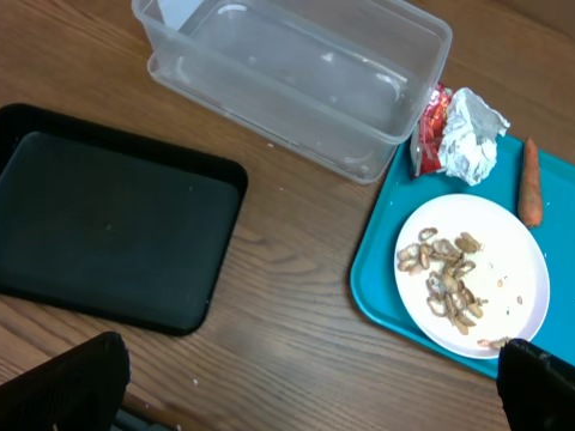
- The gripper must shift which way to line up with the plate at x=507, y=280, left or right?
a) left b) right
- b
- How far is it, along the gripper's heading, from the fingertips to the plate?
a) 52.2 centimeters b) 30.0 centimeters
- b
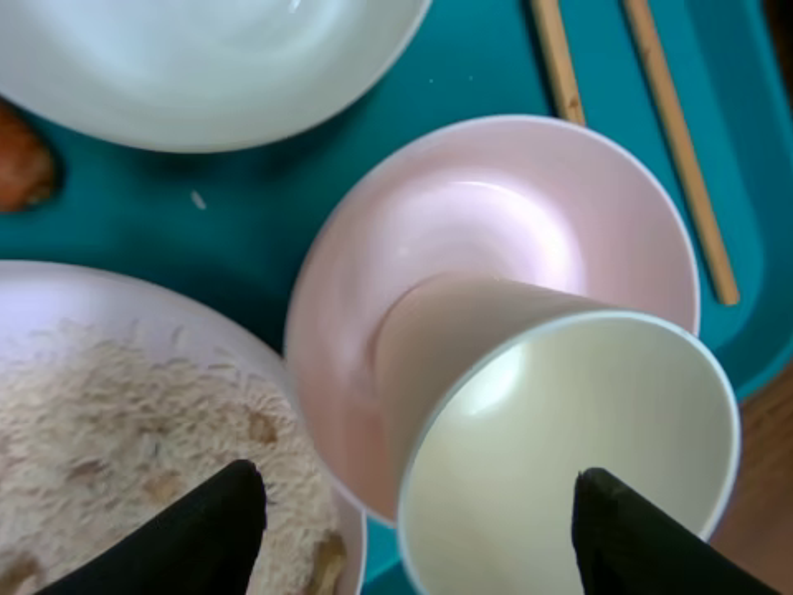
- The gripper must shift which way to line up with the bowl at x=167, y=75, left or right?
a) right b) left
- b
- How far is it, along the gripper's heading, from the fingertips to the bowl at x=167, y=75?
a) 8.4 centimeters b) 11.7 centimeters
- a
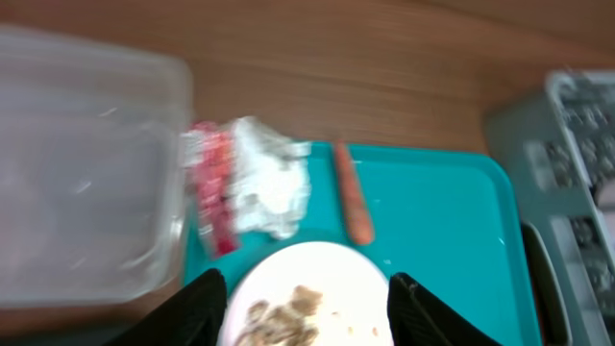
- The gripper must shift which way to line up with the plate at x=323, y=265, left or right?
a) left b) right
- b
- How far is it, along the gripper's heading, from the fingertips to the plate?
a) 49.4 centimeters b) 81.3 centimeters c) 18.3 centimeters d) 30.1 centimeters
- c
